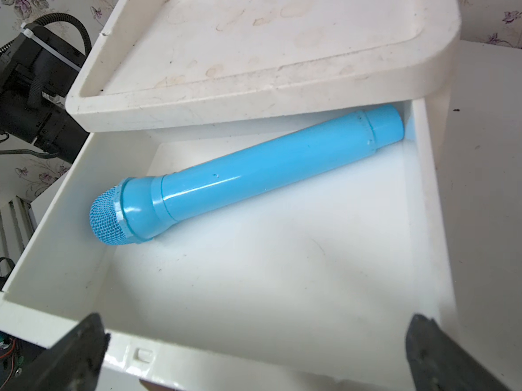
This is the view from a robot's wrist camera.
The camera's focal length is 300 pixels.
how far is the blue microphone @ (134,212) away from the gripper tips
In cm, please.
14.4
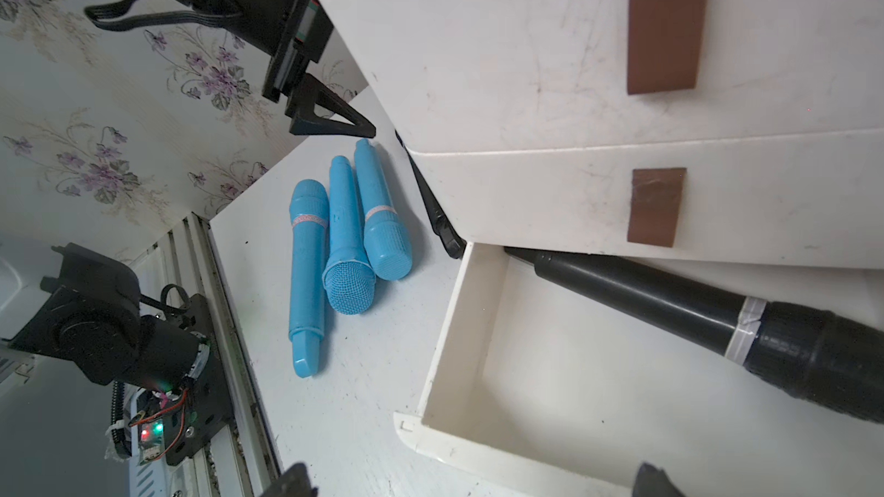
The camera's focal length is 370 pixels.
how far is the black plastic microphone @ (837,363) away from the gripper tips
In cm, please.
19.0
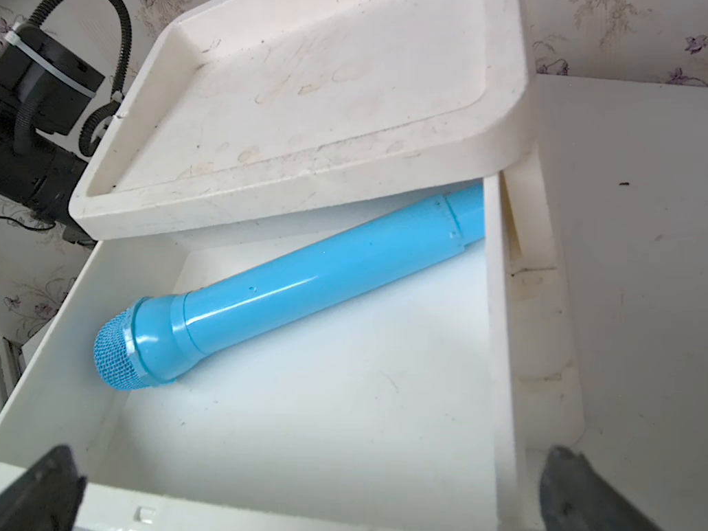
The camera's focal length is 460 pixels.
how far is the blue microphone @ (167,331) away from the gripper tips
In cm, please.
17.8
